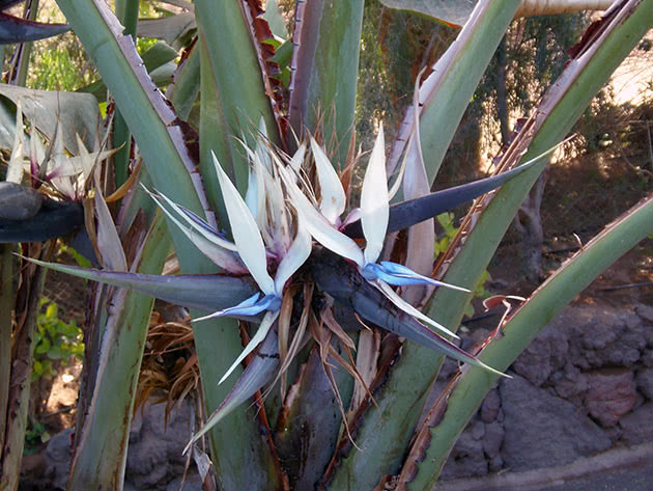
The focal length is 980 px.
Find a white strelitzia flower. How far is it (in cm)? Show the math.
Location: (250, 243)
Edges: (213, 154), (266, 334)
Size in pixels = sqrt((266 - 213)^2 + (334 - 154)^2) = 188 px
Real size ≈ 24.6 cm
Depth = focal length * real size / size in pixels = 980 * 24.6 / 188 = 128.2 cm
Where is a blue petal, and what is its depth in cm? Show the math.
Location: (401, 275)
Edges: (364, 268), (469, 291)
Size in pixels = sqrt((469 - 364)^2 + (291 - 268)^2) = 107 px
Real size ≈ 13.7 cm
Depth = focal length * real size / size in pixels = 980 * 13.7 / 107 = 125.5 cm
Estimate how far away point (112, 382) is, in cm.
177.7
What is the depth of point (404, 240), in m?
1.52
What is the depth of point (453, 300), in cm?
156.3
